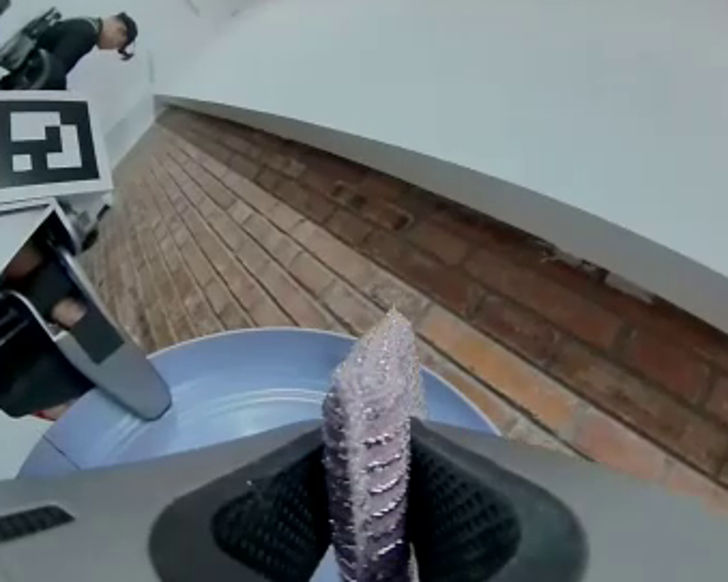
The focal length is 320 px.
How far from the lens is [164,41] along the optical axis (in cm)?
176.7

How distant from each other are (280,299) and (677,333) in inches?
25.02

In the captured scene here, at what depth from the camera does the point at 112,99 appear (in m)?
1.82

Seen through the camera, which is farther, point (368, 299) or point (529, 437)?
point (368, 299)

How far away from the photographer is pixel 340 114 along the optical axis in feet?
1.80

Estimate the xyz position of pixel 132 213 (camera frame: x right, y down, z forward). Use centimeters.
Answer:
(-107.9, -33.9, 131.3)

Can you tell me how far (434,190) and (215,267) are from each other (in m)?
0.57

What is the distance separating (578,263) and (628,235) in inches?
5.46

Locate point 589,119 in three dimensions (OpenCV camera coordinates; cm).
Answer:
(27.2, -20.3, 31.1)

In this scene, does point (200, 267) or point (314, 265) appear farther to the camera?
point (200, 267)

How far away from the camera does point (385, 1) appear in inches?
26.87

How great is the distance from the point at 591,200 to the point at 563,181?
39 mm

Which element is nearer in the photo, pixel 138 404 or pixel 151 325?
pixel 138 404

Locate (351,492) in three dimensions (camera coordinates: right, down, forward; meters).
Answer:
(-0.003, 0.050, 0.074)

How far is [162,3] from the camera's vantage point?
1.59 m

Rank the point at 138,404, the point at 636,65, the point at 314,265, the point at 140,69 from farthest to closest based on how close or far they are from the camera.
the point at 140,69 → the point at 314,265 → the point at 636,65 → the point at 138,404

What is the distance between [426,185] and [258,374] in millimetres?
407

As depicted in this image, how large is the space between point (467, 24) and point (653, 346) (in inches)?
24.49

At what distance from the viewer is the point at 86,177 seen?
128mm

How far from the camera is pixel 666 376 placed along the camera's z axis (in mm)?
299

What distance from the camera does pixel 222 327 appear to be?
67.3cm

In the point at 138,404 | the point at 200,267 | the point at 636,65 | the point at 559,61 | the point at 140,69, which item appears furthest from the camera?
the point at 140,69

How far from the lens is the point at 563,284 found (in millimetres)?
402
